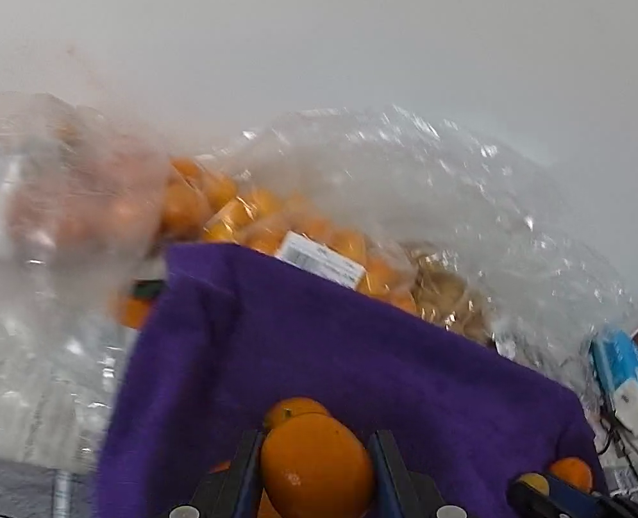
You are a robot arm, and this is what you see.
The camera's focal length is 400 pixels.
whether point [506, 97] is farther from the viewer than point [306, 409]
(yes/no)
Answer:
Yes.
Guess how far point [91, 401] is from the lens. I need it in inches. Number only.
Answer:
6.1
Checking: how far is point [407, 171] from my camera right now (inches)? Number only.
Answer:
11.9
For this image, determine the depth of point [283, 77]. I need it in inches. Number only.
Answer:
11.6
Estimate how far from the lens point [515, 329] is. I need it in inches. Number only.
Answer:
12.1
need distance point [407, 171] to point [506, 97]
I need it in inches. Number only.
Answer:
5.1
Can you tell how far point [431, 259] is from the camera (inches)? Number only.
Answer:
12.9
